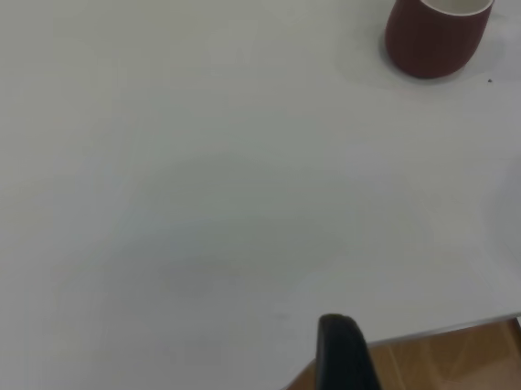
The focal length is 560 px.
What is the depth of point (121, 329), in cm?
48.2
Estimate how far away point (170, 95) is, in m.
0.59
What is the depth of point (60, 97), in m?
0.59
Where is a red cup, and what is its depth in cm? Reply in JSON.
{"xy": [432, 36], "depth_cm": 54.2}
